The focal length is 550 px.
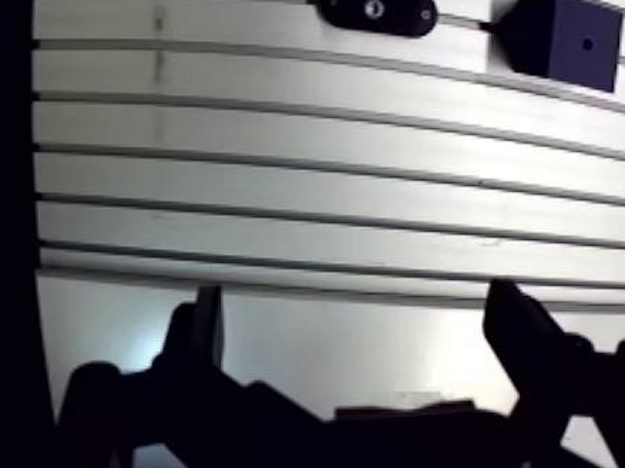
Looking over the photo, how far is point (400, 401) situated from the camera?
59.5cm

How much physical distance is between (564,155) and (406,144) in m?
0.173

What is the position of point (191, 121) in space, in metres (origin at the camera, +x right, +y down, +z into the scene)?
(-0.108, -0.101, 0.476)

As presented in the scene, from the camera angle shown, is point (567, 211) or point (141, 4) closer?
point (141, 4)

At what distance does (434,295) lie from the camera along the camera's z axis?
21.99 inches

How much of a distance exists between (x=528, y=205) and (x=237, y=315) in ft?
1.040

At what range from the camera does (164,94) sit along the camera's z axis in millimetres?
465

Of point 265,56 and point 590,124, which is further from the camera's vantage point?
point 590,124

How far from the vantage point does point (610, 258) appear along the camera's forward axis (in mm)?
561

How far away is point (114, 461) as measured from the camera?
3.59 inches

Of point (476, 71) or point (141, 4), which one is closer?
point (141, 4)

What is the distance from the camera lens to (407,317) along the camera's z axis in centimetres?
55.7

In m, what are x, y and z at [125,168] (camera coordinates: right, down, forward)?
(-0.173, -0.061, 0.486)

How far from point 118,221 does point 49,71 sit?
0.524ft

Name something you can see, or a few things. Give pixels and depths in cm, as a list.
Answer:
- black holder (415, 13): 44.3 cm
- table (272, 174): 49.9 cm
- bolt (375, 4): 43.8 cm
- blue block (557, 26): 40.0 cm

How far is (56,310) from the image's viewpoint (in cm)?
51.6

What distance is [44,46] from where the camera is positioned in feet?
1.453

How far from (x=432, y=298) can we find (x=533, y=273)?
11.7cm
